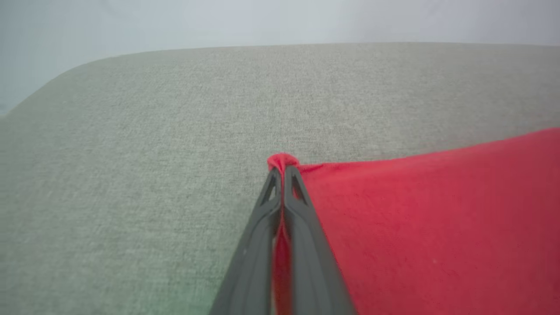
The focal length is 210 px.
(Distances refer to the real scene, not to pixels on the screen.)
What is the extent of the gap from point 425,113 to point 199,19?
16.41 inches

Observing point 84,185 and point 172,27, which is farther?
point 172,27

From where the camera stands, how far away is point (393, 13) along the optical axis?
369 millimetres

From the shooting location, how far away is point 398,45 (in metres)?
0.230

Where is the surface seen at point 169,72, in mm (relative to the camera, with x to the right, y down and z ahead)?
(-109, -95, 206)

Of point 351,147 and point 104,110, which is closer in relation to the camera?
point 351,147

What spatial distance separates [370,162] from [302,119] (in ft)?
0.178

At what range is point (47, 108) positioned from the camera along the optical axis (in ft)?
0.608

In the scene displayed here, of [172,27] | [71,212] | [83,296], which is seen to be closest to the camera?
[83,296]

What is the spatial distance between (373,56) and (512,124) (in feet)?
0.422

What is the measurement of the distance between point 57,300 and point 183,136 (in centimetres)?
10.6

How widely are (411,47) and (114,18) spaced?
1.631 ft

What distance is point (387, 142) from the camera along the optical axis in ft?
0.433

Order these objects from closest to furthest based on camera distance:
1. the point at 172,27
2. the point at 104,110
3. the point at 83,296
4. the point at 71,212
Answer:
the point at 83,296 < the point at 71,212 < the point at 104,110 < the point at 172,27

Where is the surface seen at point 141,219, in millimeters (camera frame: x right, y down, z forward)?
(-73, 27, 109)

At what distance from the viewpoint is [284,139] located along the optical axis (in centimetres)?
13.7

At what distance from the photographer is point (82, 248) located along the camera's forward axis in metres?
0.102

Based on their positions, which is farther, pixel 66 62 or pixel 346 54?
pixel 66 62

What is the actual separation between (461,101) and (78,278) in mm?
264

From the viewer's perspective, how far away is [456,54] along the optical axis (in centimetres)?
21.1

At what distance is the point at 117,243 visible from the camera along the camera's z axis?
4.03 inches

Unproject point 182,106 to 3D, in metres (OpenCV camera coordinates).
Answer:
(-0.076, -0.048, 0.165)

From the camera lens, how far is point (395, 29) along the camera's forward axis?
389mm
